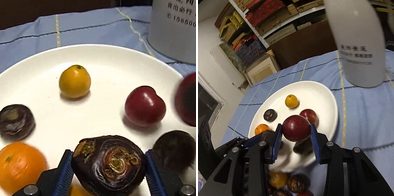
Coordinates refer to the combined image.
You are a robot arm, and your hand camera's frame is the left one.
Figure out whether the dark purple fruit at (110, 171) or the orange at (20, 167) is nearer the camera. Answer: dark purple fruit
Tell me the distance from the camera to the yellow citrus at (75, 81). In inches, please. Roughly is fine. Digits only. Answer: 8
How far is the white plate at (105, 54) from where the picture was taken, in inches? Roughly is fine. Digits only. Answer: 10
